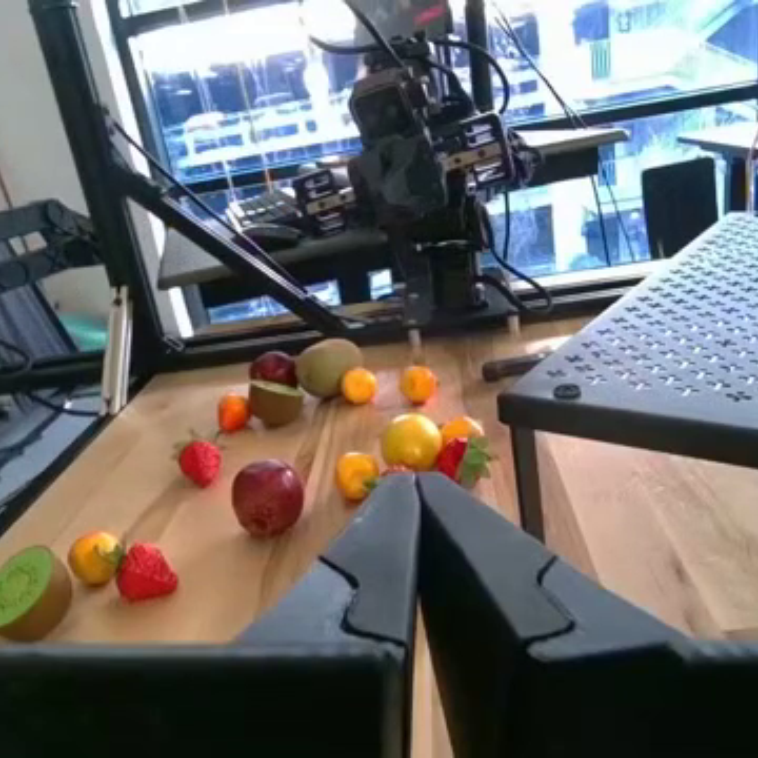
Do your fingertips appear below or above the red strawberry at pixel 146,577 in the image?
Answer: above
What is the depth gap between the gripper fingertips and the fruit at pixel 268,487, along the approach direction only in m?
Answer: about 0.281 m
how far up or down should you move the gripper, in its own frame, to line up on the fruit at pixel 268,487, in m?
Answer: down by 0.156 m
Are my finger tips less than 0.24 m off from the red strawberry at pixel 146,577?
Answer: no
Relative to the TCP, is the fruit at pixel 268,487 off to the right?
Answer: no
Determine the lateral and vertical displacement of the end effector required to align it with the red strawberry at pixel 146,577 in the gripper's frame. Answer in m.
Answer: left by 0.135 m, then down by 0.188 m
